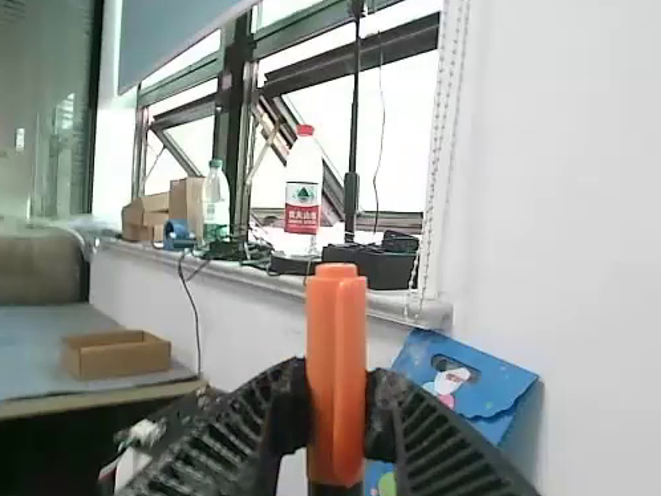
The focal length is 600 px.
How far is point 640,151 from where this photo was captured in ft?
1.721

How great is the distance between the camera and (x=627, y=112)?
539 millimetres

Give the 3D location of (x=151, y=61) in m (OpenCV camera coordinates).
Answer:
(-0.572, -0.601, 2.005)

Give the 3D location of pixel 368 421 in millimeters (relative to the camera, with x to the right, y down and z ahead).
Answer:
(8, 36, 124)

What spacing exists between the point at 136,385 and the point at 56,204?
180.3cm

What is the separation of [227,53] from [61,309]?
1.205 meters

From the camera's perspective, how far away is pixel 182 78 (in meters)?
2.405

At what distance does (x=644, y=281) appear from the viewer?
1.671 ft

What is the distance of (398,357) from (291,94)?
3.578ft

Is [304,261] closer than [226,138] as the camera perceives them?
Yes

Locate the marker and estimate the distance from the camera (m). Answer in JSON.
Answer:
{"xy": [336, 329], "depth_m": 0.125}

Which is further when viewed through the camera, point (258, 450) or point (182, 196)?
point (182, 196)

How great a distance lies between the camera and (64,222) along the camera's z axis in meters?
2.738

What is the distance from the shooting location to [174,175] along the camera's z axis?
2.582 m

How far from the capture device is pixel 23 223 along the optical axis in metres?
2.775

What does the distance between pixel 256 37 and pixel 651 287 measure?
1485 millimetres

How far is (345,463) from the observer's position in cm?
12.5

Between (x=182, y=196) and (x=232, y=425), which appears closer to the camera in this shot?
(x=232, y=425)
